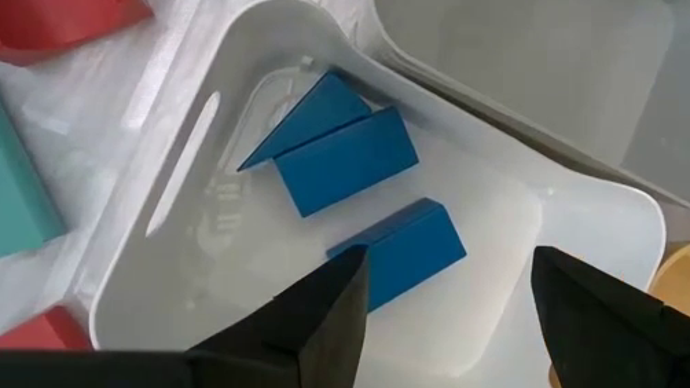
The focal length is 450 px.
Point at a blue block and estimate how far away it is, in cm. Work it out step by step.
Position in the image: (363, 153)
Opposite edges: (287, 189), (405, 133)
Span in pixels = √((405 − 287)² + (189 − 133)²) = 131 px
Real span ≈ 6.0 cm
Depth = focal length × real span ÷ span in pixels = 450 × 6.0 ÷ 131 = 20.6 cm
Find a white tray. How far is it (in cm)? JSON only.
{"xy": [220, 248], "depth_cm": 22.2}
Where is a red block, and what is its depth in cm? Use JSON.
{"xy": [52, 332], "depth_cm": 19.6}
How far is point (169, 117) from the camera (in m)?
0.21
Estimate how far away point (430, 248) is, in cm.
22.0
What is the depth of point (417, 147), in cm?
24.3
